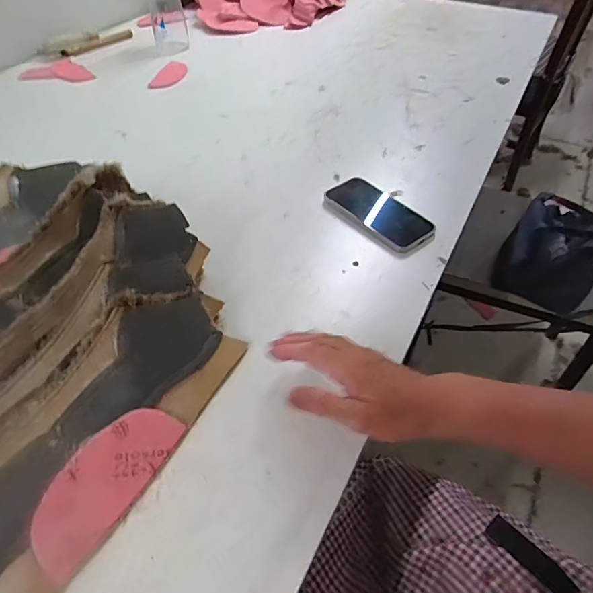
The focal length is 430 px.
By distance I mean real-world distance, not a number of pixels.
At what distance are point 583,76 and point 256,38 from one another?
2078 mm

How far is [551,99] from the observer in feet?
4.711

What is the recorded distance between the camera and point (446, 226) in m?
0.573

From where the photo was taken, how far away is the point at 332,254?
0.557 metres

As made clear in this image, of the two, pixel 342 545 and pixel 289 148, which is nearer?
pixel 342 545

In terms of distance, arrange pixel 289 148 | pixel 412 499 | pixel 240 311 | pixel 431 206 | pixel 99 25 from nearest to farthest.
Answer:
pixel 240 311
pixel 412 499
pixel 431 206
pixel 289 148
pixel 99 25

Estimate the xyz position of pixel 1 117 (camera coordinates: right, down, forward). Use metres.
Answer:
(-0.533, -0.322, 0.777)

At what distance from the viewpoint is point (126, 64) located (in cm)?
96.3

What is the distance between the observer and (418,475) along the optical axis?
0.581 m

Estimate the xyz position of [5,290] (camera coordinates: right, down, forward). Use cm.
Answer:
(-24.6, -0.5, 36.4)

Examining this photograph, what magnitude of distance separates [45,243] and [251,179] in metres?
0.354

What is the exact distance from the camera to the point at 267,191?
64.9 centimetres

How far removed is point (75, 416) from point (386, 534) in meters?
0.398

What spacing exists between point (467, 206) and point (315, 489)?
1.438 ft

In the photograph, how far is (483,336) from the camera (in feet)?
4.108

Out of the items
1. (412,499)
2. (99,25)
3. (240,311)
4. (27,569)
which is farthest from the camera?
(99,25)

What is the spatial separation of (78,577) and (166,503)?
2.94 inches

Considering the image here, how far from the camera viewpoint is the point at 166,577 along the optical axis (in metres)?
0.320

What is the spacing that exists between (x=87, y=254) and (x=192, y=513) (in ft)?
0.786

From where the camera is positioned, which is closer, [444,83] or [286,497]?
[286,497]

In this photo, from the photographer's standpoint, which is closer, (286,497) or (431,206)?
(286,497)

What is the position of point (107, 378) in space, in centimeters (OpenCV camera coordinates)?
(-16.2, 7.1, 36.9)

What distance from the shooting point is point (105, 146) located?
742mm
